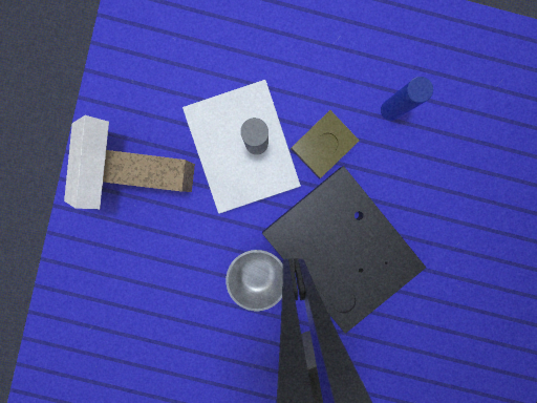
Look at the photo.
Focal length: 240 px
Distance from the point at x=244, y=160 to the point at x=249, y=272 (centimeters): 15.9
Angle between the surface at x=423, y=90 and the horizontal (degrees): 0
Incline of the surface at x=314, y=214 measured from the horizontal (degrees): 0
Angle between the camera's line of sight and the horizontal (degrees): 89
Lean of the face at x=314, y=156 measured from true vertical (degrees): 89
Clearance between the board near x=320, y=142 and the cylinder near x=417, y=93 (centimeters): 5.1
